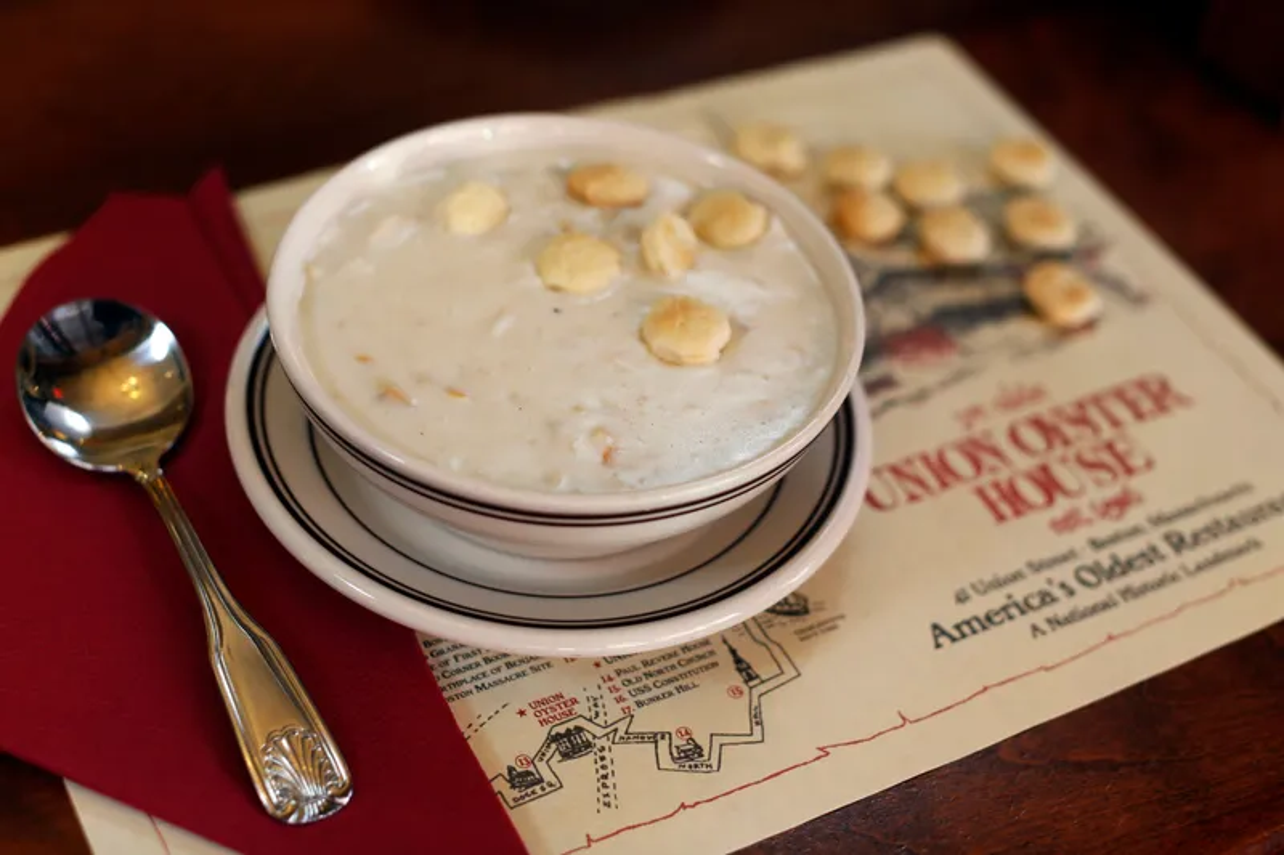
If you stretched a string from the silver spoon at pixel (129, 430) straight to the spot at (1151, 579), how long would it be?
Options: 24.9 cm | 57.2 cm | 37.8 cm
24.9 cm
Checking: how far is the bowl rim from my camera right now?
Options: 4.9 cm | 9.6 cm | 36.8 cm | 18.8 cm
36.8 cm
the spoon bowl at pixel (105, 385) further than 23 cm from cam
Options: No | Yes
Yes
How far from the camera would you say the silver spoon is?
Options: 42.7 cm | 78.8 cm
42.7 cm
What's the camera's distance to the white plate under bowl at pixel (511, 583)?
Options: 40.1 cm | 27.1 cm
40.1 cm
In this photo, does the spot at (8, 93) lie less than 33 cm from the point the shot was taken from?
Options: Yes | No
No
